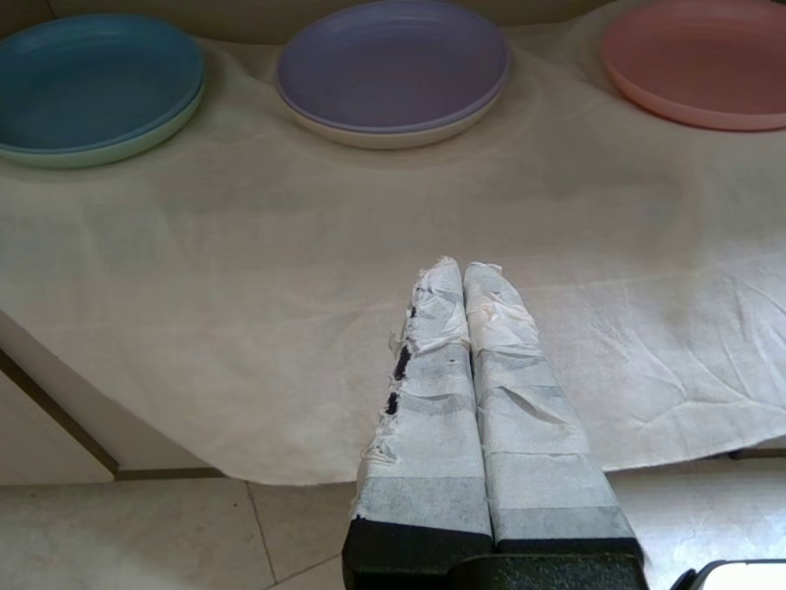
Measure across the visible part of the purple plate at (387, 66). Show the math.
Actual size ~ 20.4 cm
Edges: (277, 66), (508, 66)
Size in pixels = 508 - 277 = 231 px
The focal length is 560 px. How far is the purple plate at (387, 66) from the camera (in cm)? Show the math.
Distance = focal length * actual size / size in pixels = 560 * 20.4 / 231 = 49.5 cm
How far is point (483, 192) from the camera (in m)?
0.43
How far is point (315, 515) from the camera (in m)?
0.76
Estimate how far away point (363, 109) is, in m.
0.47
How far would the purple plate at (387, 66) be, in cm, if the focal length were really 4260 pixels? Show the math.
Distance = focal length * actual size / size in pixels = 4260 * 20.4 / 231 = 376.2 cm
